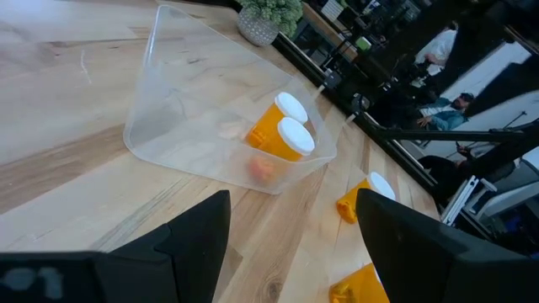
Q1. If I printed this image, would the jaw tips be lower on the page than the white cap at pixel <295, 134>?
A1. yes

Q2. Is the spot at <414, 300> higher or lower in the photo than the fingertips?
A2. lower

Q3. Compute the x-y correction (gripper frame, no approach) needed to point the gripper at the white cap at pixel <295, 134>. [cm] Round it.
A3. right by 1cm, down by 2cm

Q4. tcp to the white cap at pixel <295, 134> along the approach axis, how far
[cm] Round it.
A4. approximately 17cm

